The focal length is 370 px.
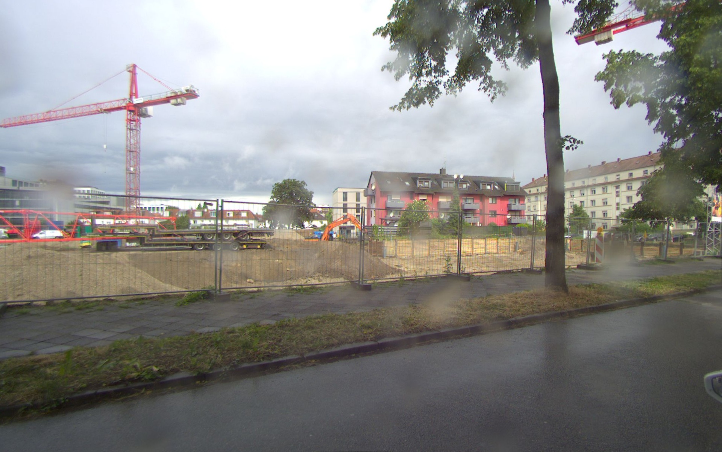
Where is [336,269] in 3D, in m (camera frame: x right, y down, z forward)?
(-2.39, 3.41, 32.37)

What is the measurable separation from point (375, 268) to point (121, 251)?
786 inches

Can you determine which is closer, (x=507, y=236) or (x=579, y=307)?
(x=579, y=307)

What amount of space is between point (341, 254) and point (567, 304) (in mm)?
27576

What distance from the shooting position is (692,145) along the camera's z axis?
15.8 m

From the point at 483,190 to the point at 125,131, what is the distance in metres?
76.5

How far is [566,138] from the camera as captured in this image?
7.48 m

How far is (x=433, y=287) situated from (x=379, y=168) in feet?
232

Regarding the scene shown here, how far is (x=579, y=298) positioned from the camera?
7758 millimetres

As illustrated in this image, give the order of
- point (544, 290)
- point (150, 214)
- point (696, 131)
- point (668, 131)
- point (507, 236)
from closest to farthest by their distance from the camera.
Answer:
point (544, 290) < point (696, 131) < point (668, 131) < point (150, 214) < point (507, 236)

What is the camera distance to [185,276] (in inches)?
1079

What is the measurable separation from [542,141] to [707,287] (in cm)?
735

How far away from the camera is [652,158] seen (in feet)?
56.8

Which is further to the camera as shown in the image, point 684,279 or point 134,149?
point 134,149

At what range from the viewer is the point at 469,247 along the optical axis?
5964 cm

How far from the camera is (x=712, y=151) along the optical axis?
1457cm

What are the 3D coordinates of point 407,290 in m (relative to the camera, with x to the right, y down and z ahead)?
(1.03, 1.38, 8.60)

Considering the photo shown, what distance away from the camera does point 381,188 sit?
7311 centimetres

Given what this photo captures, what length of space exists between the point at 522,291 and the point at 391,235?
149 feet

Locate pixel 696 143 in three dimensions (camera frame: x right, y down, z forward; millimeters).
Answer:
(13291, -3256, 14793)

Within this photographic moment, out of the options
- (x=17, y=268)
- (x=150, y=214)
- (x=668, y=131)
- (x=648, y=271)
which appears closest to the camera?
(x=648, y=271)

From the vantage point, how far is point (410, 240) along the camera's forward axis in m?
53.6

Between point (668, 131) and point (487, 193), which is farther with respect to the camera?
point (487, 193)
